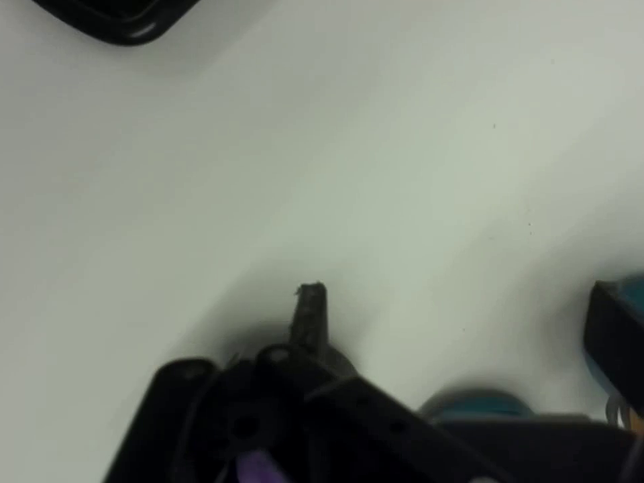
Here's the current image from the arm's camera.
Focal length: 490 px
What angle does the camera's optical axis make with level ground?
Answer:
71 deg.
